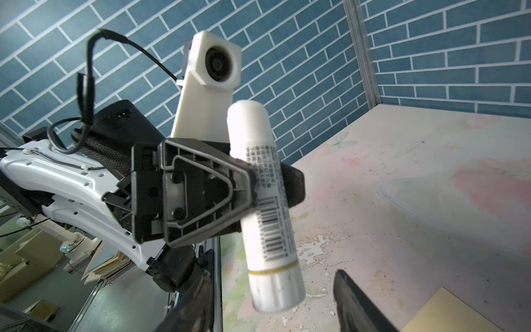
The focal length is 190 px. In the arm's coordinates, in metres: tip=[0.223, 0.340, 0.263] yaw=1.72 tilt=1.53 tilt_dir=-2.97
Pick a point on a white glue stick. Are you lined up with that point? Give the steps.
White glue stick: pixel (273, 244)
Where the gripper would land, going straight down: (268, 280)
Error right in the picture ≈ 0.014 m
Error up in the picture ≈ -0.001 m
Picture right, in the arm's axes = (cos(yaw), sin(yaw)) = (cos(1.72), sin(1.72)) = (-0.149, 0.989)
Picture up, in the arm's axes = (-sin(yaw), cos(yaw)) = (-0.989, -0.149)
Move = error right × picture right + error up × picture up = 0.014 × (-0.149, 0.989) + (-0.001) × (-0.989, -0.149) = (-0.001, 0.014) m
New position = tip + move = (0.223, 0.340) + (-0.001, 0.014) = (0.222, 0.354) m
Distance to move = √((-0.001)² + 0.014²) = 0.014 m
Lined up (within 0.02 m)? 0.014 < 0.02, so yes
